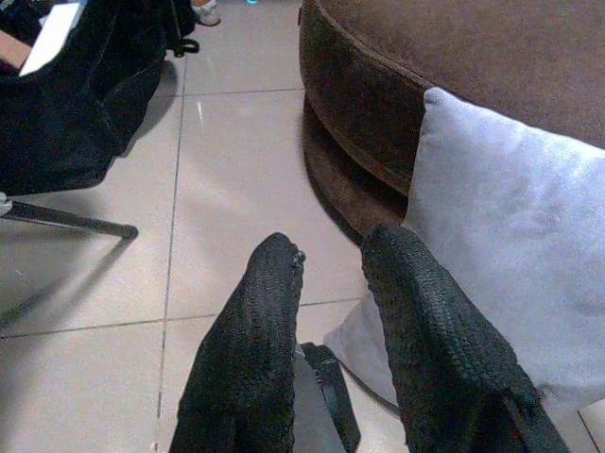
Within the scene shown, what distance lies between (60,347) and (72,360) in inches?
1.16

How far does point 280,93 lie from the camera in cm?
90.2

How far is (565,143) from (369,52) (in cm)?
21.2

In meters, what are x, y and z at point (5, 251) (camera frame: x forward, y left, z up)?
(0.649, 0.515, -0.044)

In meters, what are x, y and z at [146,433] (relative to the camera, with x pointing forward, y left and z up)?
(0.499, 0.209, -0.273)

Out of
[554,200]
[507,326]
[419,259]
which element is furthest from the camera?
[507,326]

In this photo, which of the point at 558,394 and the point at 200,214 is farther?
the point at 200,214

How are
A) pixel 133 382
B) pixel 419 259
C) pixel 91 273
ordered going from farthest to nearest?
pixel 91 273 → pixel 133 382 → pixel 419 259

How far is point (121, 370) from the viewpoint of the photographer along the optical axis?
54.6 centimetres

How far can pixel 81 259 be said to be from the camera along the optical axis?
25.46 inches

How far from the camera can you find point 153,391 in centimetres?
53.0

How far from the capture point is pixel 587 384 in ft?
0.978

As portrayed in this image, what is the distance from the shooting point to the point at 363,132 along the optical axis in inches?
18.34

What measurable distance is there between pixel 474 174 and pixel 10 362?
656 mm

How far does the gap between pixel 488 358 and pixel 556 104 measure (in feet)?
1.125

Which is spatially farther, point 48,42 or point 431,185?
point 48,42

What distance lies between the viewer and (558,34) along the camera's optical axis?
1.110 feet

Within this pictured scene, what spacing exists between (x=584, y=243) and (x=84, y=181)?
764 millimetres

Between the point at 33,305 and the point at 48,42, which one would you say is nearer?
the point at 33,305

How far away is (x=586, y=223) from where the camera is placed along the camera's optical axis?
262 mm

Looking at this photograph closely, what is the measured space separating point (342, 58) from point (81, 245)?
536 millimetres

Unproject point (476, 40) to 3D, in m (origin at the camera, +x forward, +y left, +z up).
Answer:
(0.351, -0.158, 0.172)

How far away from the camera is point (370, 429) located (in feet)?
1.657
